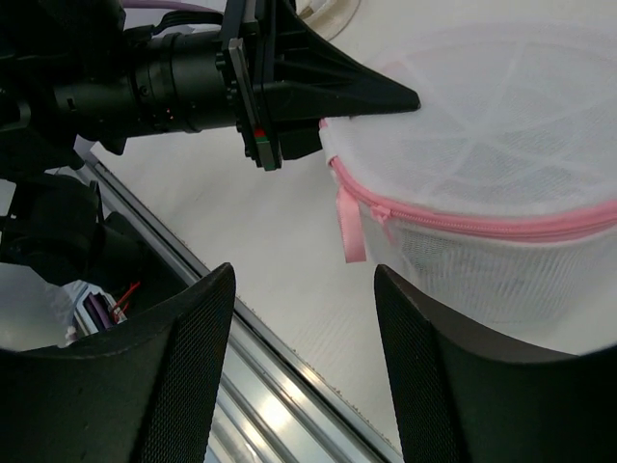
which one closer to camera, the spot at column 231, row 434 or the spot at column 417, row 159?
=> The spot at column 417, row 159.
which one closer to camera, the spot at column 442, row 264 or the spot at column 592, row 217?
=> The spot at column 592, row 217.
which one closer to camera, the spot at column 517, row 114 or the spot at column 315, row 181?
=> The spot at column 517, row 114.
Distance of the spot at column 402, row 357 from camera < 5 centimetres?
=> No.
distance from the spot at column 231, row 434 to the spot at column 315, row 181?
=> 24.4 centimetres.
How far would I have to move to get from the spot at column 402, row 357 to the spot at column 592, row 217 in a straight line?
=> 10.3 centimetres.
